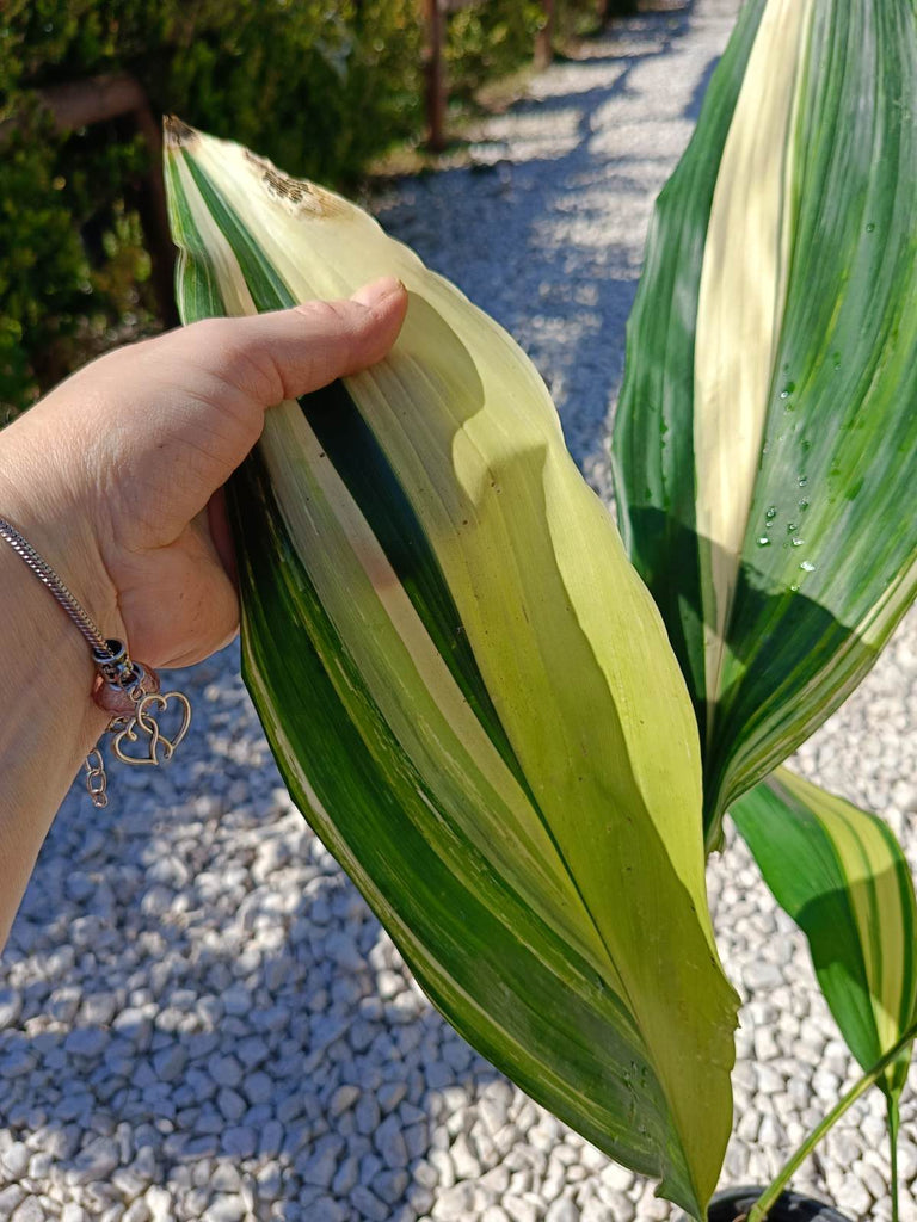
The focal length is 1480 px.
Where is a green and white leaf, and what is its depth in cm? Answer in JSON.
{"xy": [474, 680], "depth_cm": 43.7}
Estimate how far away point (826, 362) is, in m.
0.477
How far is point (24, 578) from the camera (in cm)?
44.6
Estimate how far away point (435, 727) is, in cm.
43.4
